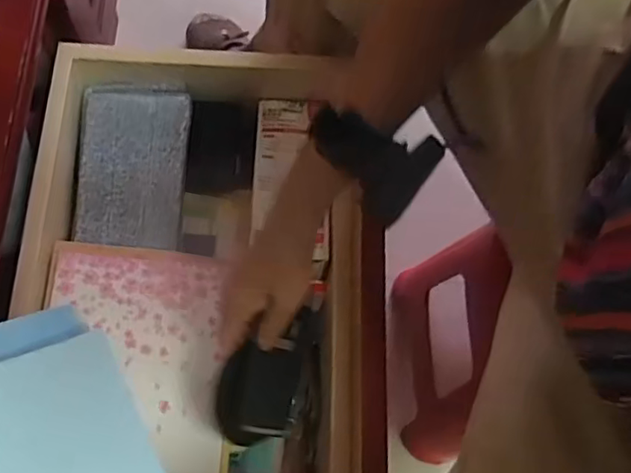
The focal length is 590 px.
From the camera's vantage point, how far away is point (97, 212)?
0.61 m

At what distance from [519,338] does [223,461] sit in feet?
0.95

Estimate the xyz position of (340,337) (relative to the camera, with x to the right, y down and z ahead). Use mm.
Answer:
(19, 85, 494)

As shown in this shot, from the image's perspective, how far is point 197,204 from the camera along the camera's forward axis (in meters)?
0.68

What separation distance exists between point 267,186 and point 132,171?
0.14m

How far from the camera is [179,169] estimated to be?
62.9 cm

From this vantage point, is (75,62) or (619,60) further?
(75,62)

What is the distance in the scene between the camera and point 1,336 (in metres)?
0.29

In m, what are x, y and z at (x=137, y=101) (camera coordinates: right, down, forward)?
(-0.192, -0.145, 0.625)

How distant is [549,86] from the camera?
0.47 m

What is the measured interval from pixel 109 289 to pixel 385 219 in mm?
282

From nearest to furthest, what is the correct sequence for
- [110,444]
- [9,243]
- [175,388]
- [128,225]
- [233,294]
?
[110,444] → [233,294] → [175,388] → [128,225] → [9,243]

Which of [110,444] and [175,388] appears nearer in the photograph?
[110,444]

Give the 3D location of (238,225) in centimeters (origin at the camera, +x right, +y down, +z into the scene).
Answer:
(-9.2, -1.2, 69.3)

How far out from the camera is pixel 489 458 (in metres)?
0.37

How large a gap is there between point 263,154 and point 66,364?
15.66 inches

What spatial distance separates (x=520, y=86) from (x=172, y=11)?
80.3 cm

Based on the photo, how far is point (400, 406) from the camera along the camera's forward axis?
80.7cm

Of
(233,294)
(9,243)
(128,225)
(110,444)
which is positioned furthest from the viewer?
(9,243)

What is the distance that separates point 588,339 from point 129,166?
447 mm

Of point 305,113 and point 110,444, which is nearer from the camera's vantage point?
point 110,444

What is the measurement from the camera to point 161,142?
627 mm

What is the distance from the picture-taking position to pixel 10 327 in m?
0.30
